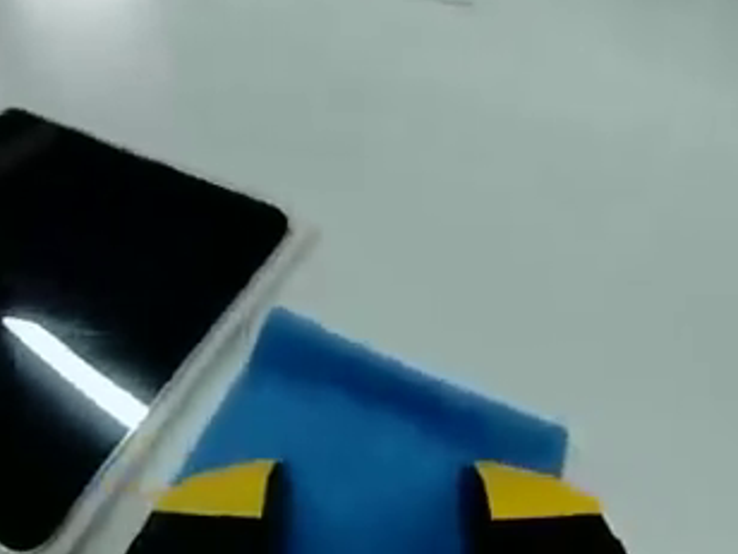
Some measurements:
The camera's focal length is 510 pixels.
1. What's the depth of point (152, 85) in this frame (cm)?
about 26.9 centimetres
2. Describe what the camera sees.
A device with a glossy black screen lies on a pale surface at the left, next to a piece of blue material. Two black and yellow gripper fingers reach in from the bottom edge over the blue material. A bright streak of light reflects off the dark screen.
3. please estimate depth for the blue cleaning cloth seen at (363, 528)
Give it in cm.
about 11.1 centimetres
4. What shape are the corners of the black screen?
Rounded
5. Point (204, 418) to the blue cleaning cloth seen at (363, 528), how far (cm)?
about 5.9 centimetres
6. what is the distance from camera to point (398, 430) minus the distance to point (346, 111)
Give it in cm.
about -12.8 centimetres
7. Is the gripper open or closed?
The gripper is open, with a gap between its two fingers.
